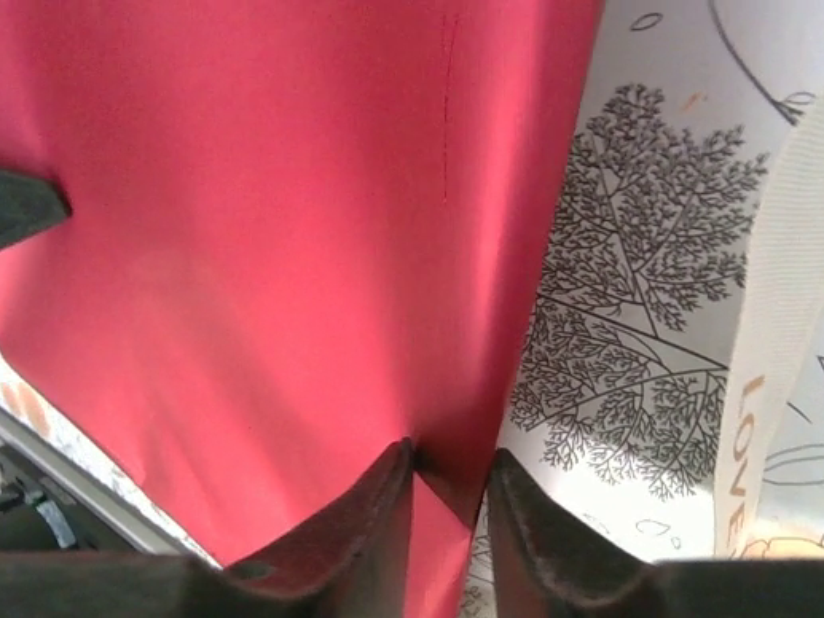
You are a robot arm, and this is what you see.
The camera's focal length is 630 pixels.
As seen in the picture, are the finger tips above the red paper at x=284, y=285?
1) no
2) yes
1)

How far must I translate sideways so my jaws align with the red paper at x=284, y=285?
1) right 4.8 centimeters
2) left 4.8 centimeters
2)

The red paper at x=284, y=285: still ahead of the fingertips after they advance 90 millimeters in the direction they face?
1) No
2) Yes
1)

